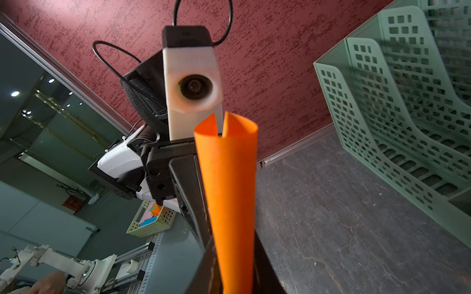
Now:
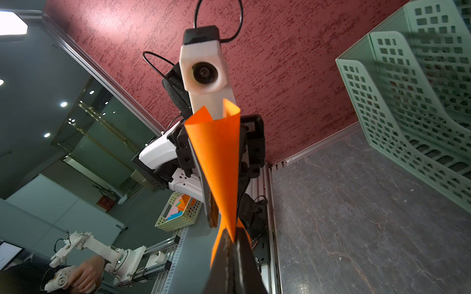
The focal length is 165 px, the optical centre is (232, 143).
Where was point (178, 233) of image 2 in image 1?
[152, 239]
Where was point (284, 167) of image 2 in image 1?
[262, 168]
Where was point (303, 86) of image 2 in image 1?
[281, 87]
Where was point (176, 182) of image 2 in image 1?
[145, 191]
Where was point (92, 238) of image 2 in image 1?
[50, 252]
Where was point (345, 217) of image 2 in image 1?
[319, 221]
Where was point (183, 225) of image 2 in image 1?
[157, 231]
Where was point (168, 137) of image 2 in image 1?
[128, 145]
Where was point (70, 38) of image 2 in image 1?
[7, 18]
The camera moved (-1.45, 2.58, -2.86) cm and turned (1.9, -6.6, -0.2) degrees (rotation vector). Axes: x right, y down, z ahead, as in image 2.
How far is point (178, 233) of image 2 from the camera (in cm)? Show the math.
Match in image 1: (152, 239)
Lens distortion: small, but non-square pixels can throw off triangulation
Depth by eye ≈ 86.2 cm
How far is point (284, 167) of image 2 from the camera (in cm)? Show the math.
Match in image 1: (262, 168)
Lens distortion: small
With the camera's turn undone = (262, 168) rotated by (-1.9, 6.6, 0.2) degrees = (282, 175)
Disparity in y = 175 - 167 = 8 px, too small to triangulate
Depth by eye ≈ 67.9 cm
